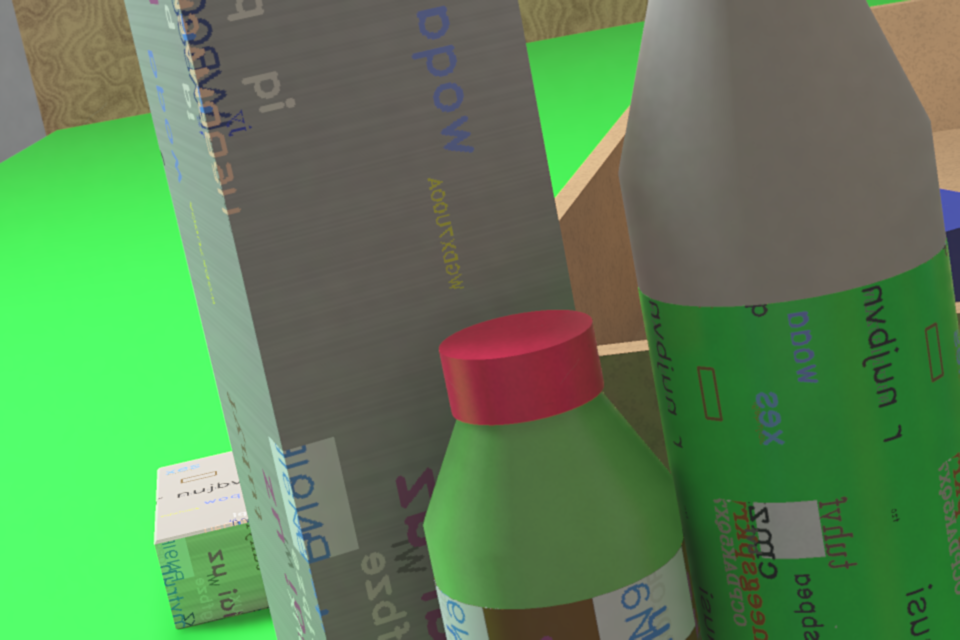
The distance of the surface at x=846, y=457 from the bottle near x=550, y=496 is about 5 cm.
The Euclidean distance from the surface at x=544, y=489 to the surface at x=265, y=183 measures 8 cm.
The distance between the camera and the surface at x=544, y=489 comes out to 34 cm.
